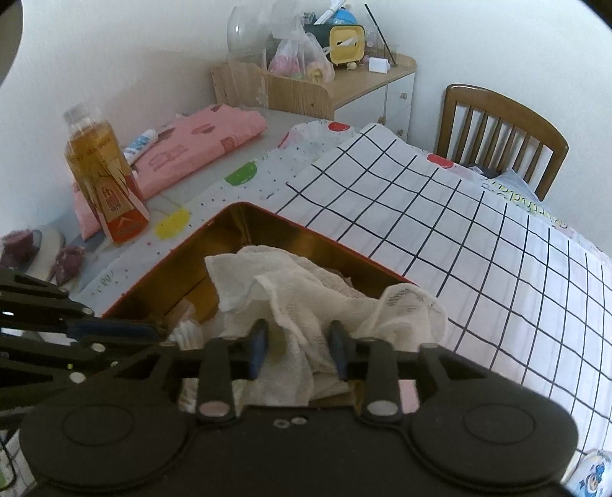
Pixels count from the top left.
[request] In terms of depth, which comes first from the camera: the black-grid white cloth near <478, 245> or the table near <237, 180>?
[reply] the black-grid white cloth
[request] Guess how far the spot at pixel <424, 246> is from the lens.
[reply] roughly 277 mm
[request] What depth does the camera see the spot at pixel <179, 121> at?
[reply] roughly 541 mm
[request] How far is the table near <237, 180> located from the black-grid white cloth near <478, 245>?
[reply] roughly 313 mm
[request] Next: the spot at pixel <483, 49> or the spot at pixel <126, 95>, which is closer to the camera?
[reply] the spot at pixel <126, 95>
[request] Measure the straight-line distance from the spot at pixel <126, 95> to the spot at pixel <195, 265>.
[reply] roughly 500 mm
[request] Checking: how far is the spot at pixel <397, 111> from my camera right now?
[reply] roughly 775 mm
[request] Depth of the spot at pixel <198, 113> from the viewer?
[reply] roughly 532 mm
